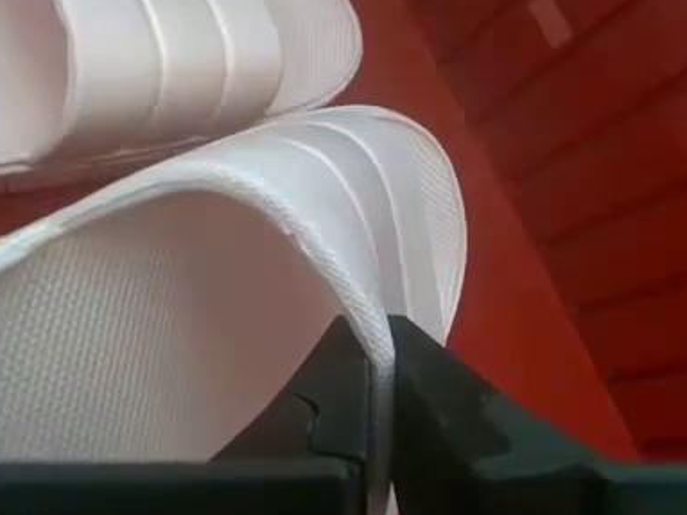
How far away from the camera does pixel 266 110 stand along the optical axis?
19.8 cm

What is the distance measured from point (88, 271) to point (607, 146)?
0.202 metres

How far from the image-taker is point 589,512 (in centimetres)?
4.1

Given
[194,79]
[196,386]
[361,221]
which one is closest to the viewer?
[361,221]

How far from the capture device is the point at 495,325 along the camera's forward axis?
0.838ft

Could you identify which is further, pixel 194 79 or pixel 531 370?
pixel 531 370

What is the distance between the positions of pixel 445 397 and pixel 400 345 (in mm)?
19

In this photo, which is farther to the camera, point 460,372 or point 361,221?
point 361,221

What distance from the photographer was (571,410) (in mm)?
260

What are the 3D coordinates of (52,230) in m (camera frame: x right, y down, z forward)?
(-0.062, -0.006, 0.121)

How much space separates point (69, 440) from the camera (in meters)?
0.133

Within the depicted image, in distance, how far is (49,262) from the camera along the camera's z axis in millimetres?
123

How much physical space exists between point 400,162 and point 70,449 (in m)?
0.111

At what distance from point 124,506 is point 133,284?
10.4cm

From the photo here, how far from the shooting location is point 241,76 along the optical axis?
17.6cm

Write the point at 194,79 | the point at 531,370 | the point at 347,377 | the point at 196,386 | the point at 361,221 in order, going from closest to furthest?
1. the point at 347,377
2. the point at 361,221
3. the point at 196,386
4. the point at 194,79
5. the point at 531,370

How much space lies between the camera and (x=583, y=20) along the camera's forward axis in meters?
0.230

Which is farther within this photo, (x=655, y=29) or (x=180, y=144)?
(x=655, y=29)

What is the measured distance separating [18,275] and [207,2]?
9.6cm

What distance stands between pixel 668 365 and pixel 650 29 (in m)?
0.133

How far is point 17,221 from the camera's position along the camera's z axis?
0.176 m

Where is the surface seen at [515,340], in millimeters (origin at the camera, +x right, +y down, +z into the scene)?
(75, 36, 258)

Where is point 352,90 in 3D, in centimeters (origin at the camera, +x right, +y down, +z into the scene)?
(0.4, -7.4, 25.8)
